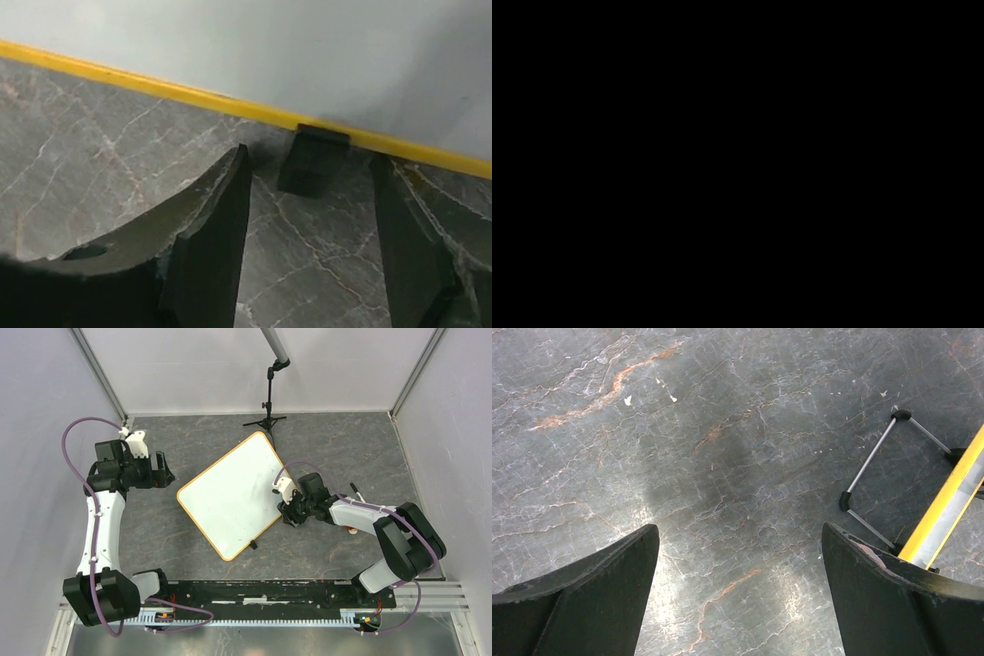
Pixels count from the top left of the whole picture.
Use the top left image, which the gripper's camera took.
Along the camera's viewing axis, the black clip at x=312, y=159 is 147 millimeters out.
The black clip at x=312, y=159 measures 15 millimeters across.
